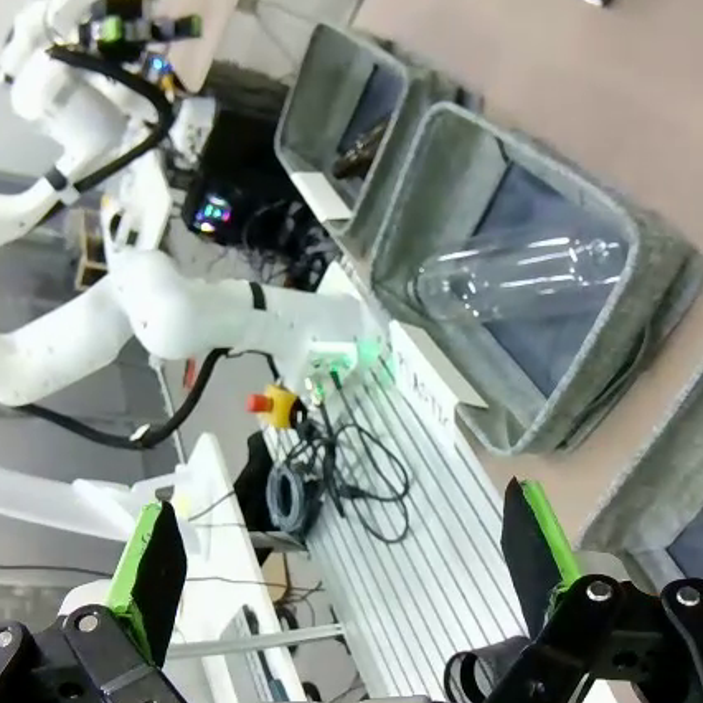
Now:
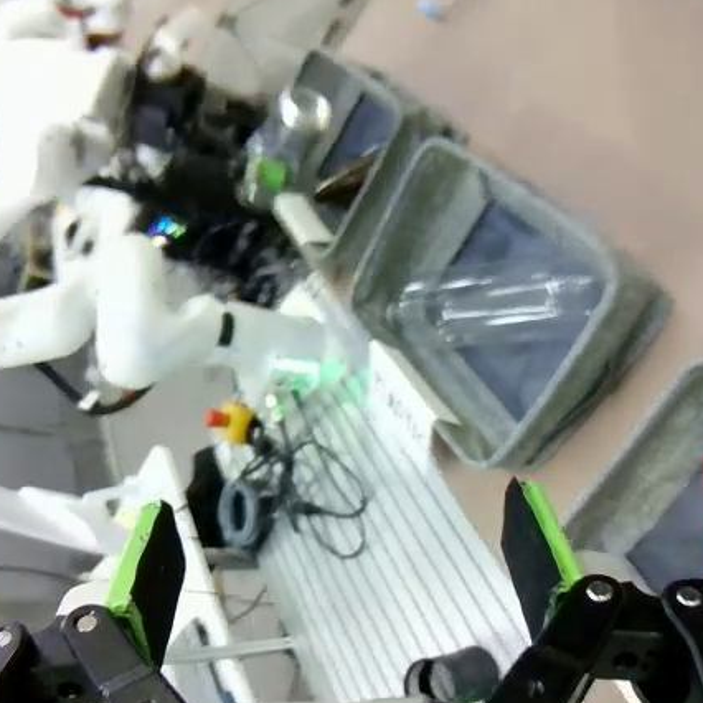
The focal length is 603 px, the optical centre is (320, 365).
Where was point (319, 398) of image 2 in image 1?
[359, 378]
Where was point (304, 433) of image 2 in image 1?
[345, 415]
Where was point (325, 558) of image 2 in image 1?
[371, 543]
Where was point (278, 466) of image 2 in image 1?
[321, 449]
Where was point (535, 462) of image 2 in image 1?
[569, 446]
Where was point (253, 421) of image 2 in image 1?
[296, 405]
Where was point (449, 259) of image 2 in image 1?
[471, 229]
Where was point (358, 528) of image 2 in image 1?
[402, 513]
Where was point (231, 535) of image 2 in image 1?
[279, 520]
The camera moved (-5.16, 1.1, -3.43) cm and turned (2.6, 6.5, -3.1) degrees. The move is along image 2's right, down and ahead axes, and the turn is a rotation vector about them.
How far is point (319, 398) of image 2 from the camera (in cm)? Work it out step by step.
In image 1: (359, 378)
Lens distortion: small
Corrected for the turn = (359, 378) rotated by (-2.6, -6.5, 3.1) degrees = (289, 406)
Shift in x = 289 - 319 = -30 px
Pixels from centre = 289 - 320 = -31 px
Depth = (focal length * move right - pixels from centre * move ahead) / shift = (603 * (-5.16) - (-31) * (-3.43)) / (-30) = (-3111.48 - 106.33) / (-30) = -3217.81 / (-30) = 107.3 cm
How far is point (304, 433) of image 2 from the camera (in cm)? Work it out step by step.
In image 1: (345, 415)
Lens distortion: small
Corrected for the turn = (345, 415) rotated by (-2.6, -6.5, 3.1) degrees = (273, 442)
Shift in x = 273 - 304 = -31 px
Pixels from centre = 273 - 320 = -47 px
Depth = (focal length * move right - pixels from centre * move ahead) / shift = (603 * (-5.16) - (-47) * (-3.43)) / (-31) = (-3111.48 - 161.21) / (-31) = -3272.69 / (-31) = 105.6 cm
